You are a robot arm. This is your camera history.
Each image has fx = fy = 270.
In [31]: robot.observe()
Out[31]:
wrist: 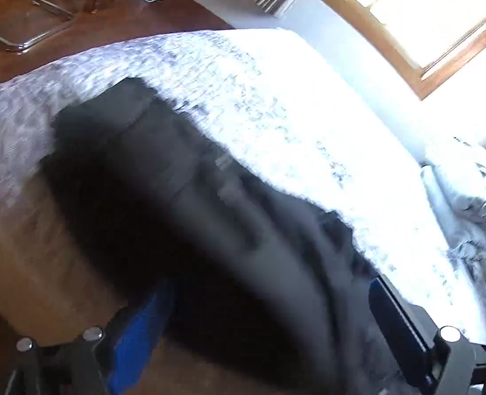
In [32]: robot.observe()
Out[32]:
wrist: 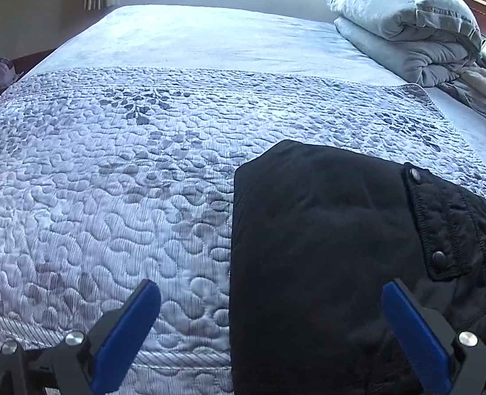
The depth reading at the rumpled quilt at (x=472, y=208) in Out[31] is 100.1 cm.
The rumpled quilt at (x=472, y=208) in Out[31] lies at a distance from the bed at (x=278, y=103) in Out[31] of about 113.8 cm.
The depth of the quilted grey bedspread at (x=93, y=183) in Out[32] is 32.3 cm.
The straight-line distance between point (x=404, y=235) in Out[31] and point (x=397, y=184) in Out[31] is 33.3 cm.
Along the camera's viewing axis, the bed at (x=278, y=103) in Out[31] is 61.8 cm out.
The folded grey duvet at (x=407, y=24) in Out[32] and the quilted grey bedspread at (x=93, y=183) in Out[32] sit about 111.5 cm from each other.
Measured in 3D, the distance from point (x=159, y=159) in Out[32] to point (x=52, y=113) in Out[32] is 31.4 cm.
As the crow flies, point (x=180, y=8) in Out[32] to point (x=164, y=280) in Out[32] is 136.9 cm.
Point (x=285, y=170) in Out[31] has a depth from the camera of 44.0 cm.
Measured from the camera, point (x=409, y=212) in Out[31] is 82.6 cm away.
